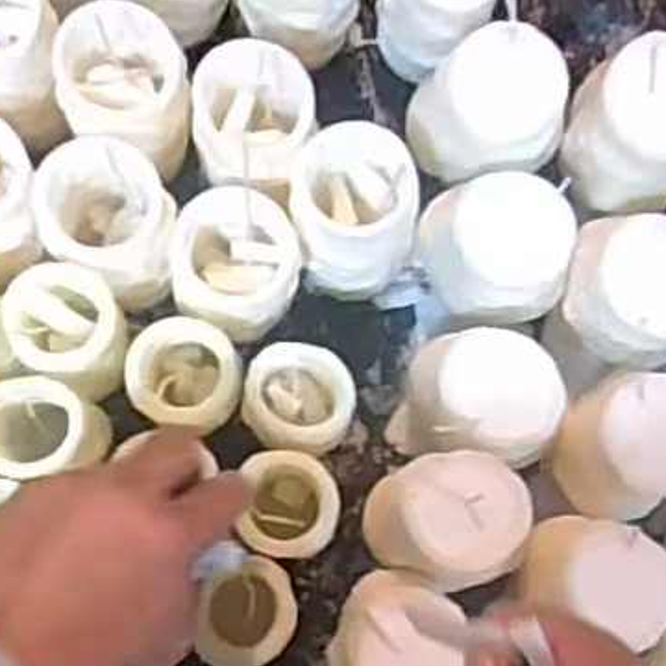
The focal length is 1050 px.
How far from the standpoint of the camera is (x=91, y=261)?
0.531 m

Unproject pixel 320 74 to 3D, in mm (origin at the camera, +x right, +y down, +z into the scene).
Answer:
(-6, -153, 658)

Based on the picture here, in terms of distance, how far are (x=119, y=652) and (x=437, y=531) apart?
0.181m

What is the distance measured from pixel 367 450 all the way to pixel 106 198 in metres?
0.197

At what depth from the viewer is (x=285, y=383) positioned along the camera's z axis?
52.2cm

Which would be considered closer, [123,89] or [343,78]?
[123,89]

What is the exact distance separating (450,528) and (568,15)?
340 mm

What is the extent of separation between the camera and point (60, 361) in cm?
51.1

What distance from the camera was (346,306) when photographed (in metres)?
0.620

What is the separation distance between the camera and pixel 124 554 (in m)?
0.370

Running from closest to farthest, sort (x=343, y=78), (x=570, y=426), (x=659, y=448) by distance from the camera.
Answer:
(x=659, y=448), (x=570, y=426), (x=343, y=78)

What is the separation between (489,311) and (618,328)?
76 millimetres

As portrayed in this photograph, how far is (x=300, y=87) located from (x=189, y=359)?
0.485 feet

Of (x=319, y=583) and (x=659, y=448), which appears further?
(x=319, y=583)

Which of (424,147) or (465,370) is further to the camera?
(424,147)

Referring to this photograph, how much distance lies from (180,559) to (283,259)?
0.199m

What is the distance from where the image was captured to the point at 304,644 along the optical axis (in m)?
0.575

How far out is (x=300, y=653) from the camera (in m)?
0.574

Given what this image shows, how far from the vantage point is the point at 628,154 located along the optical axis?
55.0 cm

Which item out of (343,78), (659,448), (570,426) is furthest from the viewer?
(343,78)

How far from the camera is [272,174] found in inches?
21.53

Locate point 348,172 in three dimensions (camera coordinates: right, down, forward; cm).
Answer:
(0.9, -8.2, 56.2)

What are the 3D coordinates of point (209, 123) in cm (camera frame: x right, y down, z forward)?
(-5.9, -10.2, 54.1)
